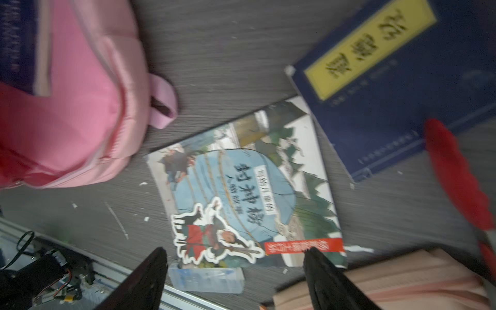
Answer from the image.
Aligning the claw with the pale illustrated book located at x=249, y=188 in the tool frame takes 0.005 meters to the right and 0.046 meters down.
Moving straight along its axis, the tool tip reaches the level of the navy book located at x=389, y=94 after 0.099 meters.
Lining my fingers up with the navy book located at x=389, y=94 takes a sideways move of 0.126 meters to the right.
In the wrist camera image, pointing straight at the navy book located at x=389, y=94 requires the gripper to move up.
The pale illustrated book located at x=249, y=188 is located 0.129 meters from the end effector's fingertips.
